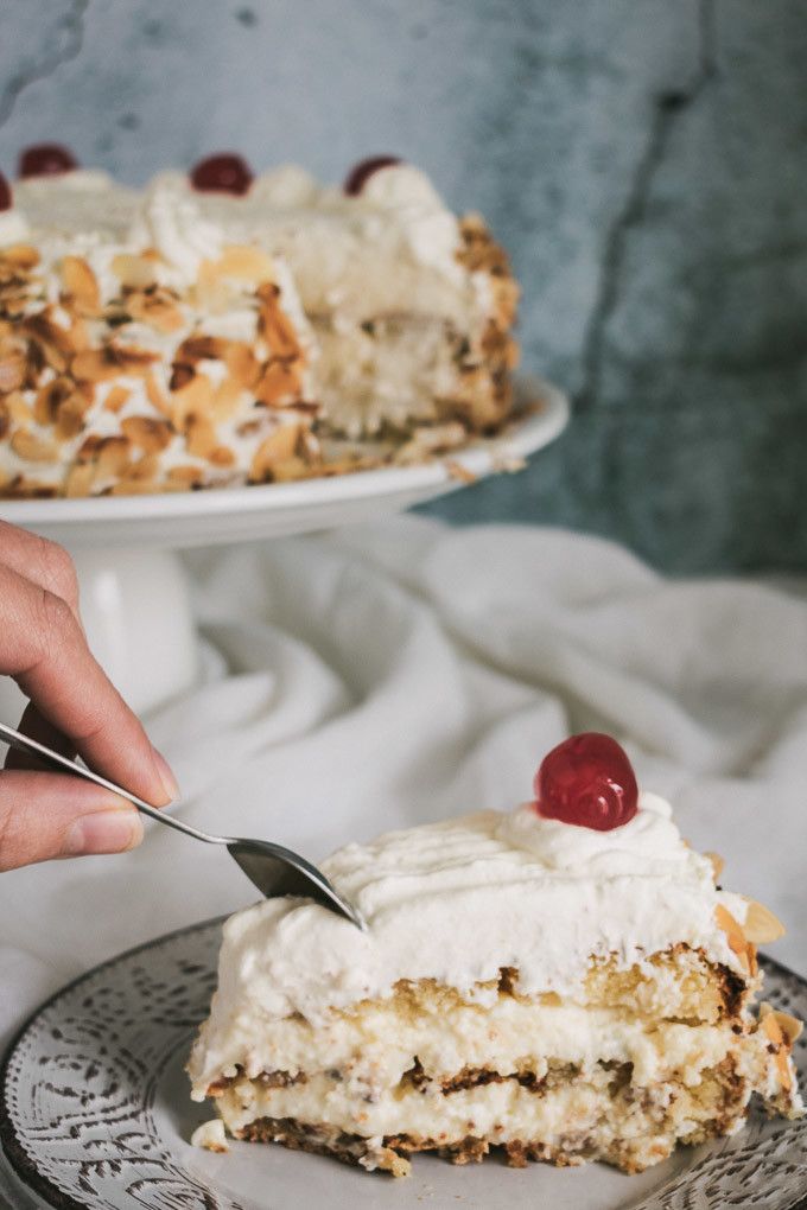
Seen from the camera, the maraschino cherry at column 586, row 783 lies at a depth of 0.43 m.
To fit around the maraschino cherry at column 586, row 783, the fingers should spread 0.02 m.
